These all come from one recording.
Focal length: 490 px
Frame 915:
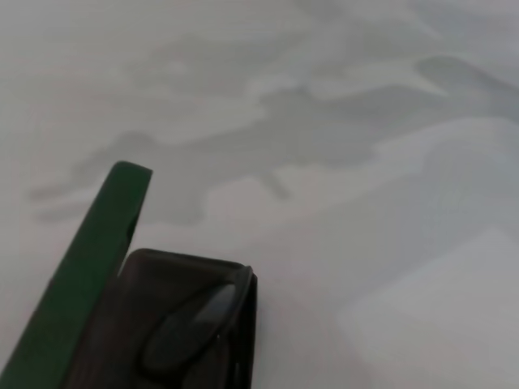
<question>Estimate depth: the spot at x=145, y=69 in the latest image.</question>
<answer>40.3cm.</answer>
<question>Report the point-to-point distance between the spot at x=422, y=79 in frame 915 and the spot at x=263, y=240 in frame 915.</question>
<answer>23.6cm.</answer>
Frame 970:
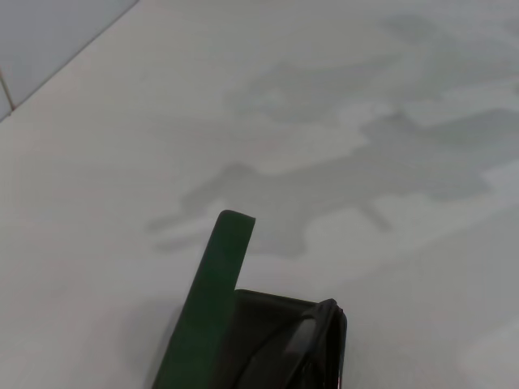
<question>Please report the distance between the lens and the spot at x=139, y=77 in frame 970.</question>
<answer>44.5cm.</answer>
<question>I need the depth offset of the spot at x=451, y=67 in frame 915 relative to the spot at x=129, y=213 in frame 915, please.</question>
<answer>15.7cm.</answer>
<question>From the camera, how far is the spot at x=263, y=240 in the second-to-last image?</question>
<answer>28.7cm.</answer>
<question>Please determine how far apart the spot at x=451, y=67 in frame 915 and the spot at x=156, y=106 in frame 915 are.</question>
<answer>26.6cm.</answer>
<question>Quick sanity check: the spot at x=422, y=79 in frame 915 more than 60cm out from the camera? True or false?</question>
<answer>False.</answer>
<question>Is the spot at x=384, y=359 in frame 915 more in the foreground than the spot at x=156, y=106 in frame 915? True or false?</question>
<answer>True.</answer>
